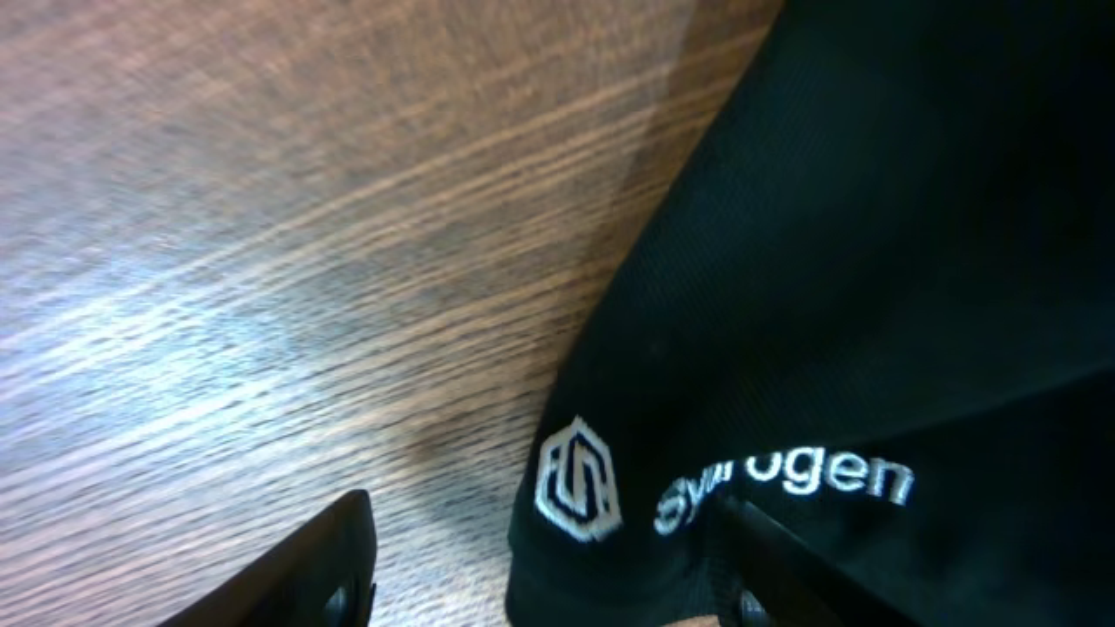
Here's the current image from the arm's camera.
- Is the width of the small white logo at x=575, y=488 above 0.03 m? (yes/no)
- no
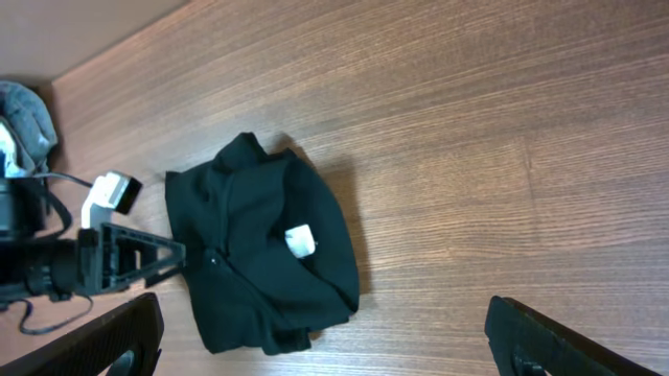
- Is the width of the small white label above 0.05 m? (yes/no)
- no
